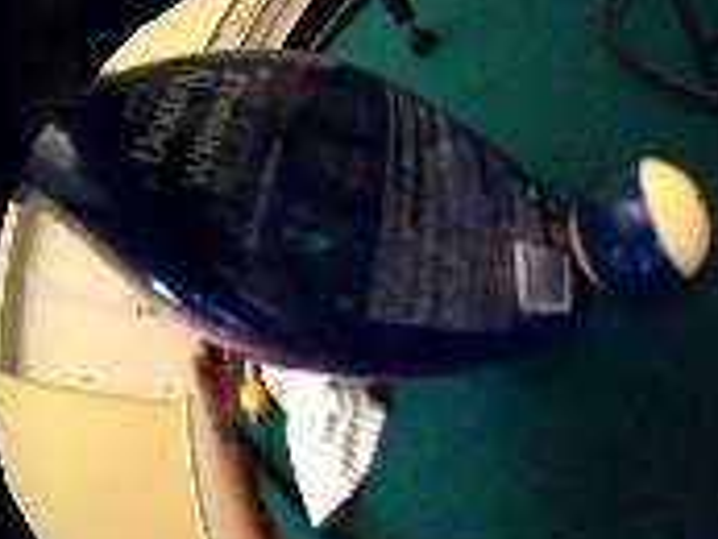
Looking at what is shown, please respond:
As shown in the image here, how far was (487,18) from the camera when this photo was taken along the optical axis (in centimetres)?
25.2

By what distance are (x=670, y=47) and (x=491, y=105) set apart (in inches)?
5.58

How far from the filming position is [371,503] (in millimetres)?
250

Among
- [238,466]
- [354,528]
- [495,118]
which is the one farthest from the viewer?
[238,466]

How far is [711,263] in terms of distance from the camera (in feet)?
0.261

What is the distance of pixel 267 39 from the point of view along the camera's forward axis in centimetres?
225.8

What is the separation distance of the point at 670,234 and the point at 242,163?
0.125m

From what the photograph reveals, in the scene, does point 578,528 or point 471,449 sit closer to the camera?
point 578,528

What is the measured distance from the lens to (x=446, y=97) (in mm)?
276

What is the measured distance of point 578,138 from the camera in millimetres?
149

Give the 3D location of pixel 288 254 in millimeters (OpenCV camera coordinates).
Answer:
(-16, -3, 73)

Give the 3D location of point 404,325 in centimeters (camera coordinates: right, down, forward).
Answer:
(1.2, 1.6, 8.6)

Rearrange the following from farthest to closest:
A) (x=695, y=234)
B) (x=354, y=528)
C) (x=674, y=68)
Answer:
(x=354, y=528)
(x=674, y=68)
(x=695, y=234)

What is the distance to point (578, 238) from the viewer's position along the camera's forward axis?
0.327 ft

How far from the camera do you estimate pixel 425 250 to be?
0.091 meters

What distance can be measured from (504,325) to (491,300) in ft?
0.037

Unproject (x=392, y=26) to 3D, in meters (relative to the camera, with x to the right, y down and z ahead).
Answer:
(0.037, -0.437, 0.476)

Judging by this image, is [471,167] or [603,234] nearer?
[603,234]

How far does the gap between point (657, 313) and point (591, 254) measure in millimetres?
54

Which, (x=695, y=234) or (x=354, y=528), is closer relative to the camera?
(x=695, y=234)

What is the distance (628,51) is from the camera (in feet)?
0.373

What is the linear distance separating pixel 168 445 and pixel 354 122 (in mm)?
3654

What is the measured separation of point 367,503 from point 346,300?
27.7 centimetres
